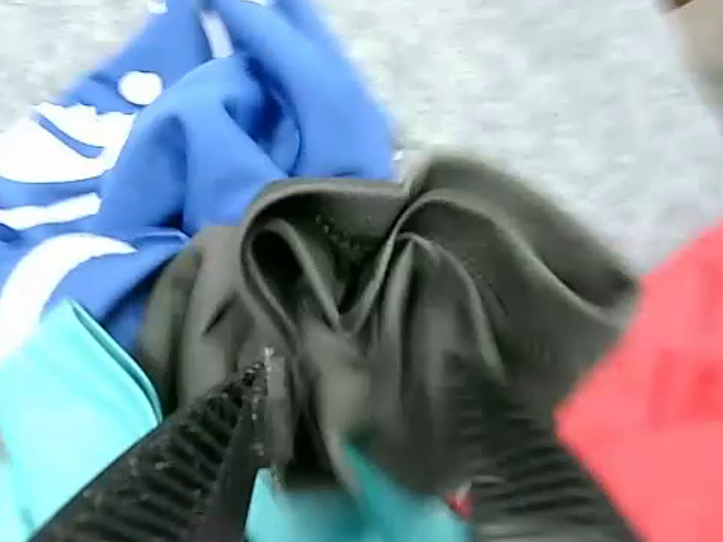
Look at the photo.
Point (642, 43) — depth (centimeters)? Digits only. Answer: 31.9
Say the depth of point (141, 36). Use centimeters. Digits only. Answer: 24.5
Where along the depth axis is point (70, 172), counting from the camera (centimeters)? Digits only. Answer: 23.1
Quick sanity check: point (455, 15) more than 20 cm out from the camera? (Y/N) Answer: Y
